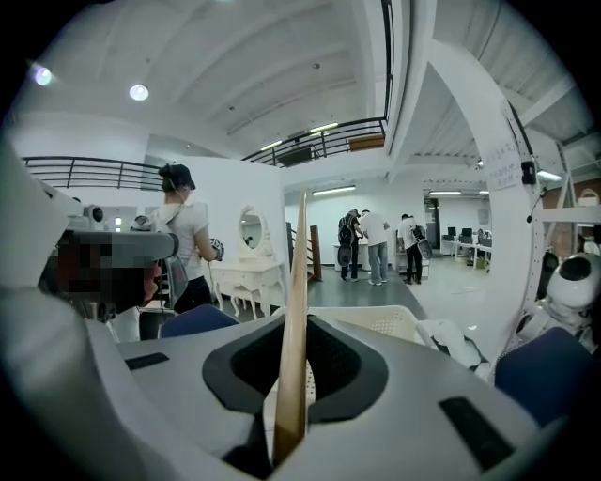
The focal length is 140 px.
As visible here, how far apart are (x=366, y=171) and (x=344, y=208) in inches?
58.92

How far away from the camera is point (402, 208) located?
3.483m

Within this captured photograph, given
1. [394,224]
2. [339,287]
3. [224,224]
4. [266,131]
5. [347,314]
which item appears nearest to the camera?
[347,314]

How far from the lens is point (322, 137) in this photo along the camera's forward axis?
2.985 m

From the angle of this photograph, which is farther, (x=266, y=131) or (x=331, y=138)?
(x=266, y=131)

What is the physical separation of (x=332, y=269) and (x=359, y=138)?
358.0 cm

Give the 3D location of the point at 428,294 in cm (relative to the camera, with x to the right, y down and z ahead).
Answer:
(258.3, 100.4, 220.7)

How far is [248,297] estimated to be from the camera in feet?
5.909

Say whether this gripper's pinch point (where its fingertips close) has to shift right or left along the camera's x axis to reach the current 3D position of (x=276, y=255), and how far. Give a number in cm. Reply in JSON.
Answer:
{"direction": "left", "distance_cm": 33.2}

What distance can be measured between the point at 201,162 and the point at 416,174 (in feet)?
18.118

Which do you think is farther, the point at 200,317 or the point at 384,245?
the point at 384,245

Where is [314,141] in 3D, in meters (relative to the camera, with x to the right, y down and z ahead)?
(0.345, -2.736, 3.251)

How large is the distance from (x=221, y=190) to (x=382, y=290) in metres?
3.520

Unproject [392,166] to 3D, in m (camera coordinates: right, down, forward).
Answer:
(1.877, -1.598, 2.384)

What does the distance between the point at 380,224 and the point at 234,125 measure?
6989 mm

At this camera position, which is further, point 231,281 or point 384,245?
point 384,245

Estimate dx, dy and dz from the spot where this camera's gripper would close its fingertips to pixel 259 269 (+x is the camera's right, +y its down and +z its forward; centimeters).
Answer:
(-48.0, 23.3, 151.3)

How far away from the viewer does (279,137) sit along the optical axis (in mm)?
5967

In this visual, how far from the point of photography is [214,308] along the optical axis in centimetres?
64.0

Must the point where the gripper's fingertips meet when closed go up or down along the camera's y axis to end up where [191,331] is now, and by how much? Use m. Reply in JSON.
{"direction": "down", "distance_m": 0.319}

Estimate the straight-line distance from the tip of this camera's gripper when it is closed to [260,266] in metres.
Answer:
1.727

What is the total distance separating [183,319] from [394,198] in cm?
472.3

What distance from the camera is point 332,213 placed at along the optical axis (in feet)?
14.079

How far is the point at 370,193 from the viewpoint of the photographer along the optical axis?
3.774 meters

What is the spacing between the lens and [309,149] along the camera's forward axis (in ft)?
10.551

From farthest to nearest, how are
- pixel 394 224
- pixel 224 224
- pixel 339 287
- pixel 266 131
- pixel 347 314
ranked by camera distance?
pixel 266 131
pixel 394 224
pixel 339 287
pixel 224 224
pixel 347 314

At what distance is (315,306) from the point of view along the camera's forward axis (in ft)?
7.098
